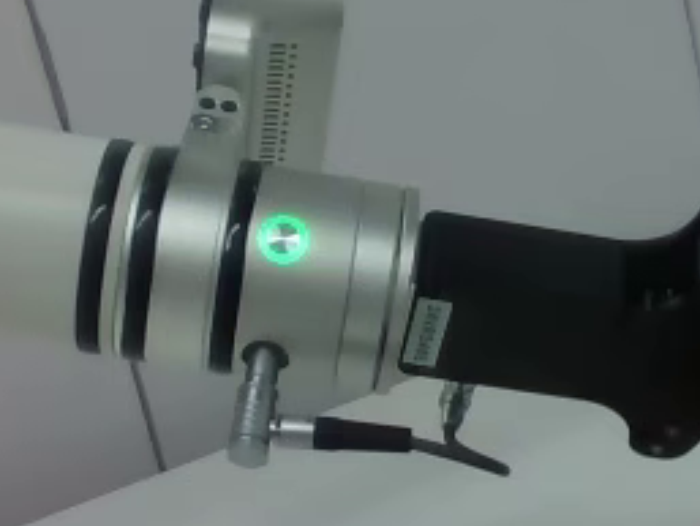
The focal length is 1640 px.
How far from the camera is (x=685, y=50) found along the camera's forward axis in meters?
1.000

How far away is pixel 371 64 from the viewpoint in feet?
3.005

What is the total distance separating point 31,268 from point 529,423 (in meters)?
0.360

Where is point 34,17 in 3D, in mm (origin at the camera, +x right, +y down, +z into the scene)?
(-157, -122, 837)

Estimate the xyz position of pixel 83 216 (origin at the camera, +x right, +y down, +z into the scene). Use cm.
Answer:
(-6.9, -1.2, 43.3)

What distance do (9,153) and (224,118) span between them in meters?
0.057

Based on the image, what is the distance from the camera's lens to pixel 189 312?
1.433 feet

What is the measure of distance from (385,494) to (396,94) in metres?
0.299

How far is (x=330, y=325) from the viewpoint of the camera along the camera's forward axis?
441mm

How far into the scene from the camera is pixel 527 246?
1.470 feet

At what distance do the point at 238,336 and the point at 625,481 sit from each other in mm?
245

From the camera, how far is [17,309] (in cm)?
43.8

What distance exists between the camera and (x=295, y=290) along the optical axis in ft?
1.434

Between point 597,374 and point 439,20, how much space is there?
0.510m

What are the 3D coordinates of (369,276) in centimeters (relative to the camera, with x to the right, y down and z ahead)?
(0.5, 0.4, 43.9)

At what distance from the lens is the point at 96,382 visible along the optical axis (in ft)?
2.848

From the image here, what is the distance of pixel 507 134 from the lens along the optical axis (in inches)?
37.65

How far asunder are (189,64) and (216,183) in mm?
444
